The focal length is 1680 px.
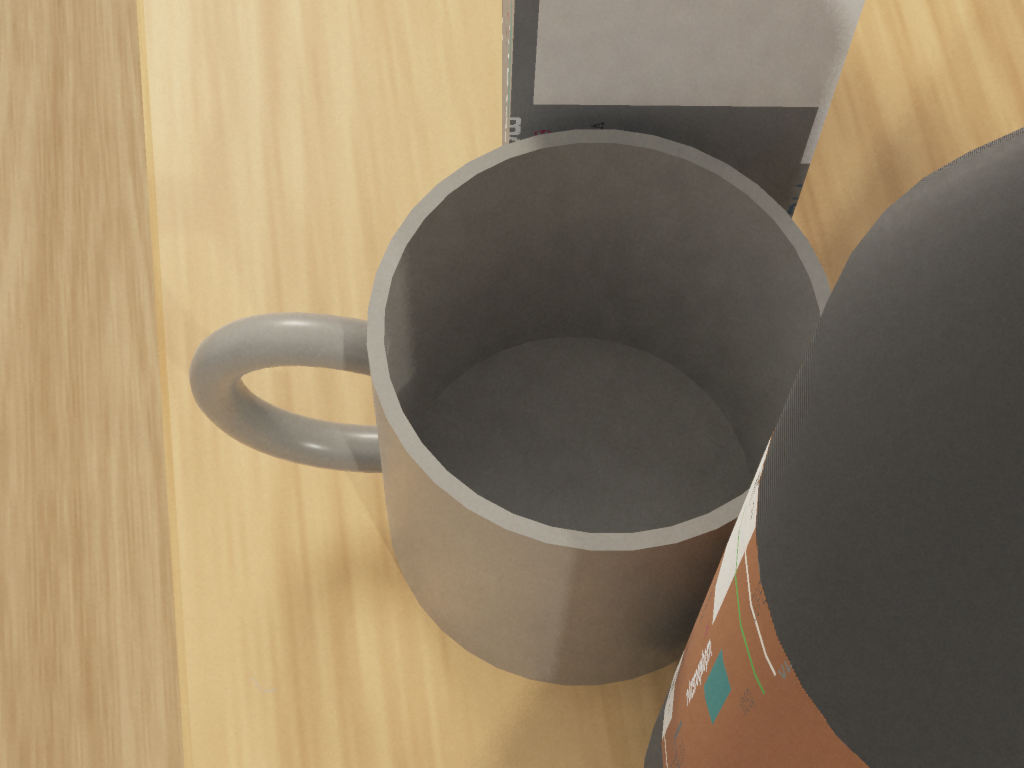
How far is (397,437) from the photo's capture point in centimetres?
28.3

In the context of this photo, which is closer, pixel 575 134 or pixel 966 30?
pixel 575 134

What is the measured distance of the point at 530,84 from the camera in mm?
306

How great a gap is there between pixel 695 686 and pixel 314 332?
3.73 inches

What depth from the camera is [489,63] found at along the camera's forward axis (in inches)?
16.42

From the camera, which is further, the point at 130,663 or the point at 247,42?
the point at 130,663

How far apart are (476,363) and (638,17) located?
0.360 feet

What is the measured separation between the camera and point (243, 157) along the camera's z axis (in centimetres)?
40.3

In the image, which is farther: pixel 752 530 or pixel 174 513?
pixel 174 513

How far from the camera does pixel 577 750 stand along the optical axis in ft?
1.13

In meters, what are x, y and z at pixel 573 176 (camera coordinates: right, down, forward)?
(0.012, -0.040, 0.319)

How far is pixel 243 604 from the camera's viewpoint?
35.5cm

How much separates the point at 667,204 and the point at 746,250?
0.059ft

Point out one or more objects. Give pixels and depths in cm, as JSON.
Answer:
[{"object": "mug", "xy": [556, 392], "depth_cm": 37.4}]

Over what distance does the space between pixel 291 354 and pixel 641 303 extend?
90 mm

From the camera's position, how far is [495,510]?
27.7 cm

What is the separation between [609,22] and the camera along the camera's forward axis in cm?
29.0

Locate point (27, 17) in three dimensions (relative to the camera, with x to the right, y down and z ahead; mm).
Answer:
(-343, -259, 1186)
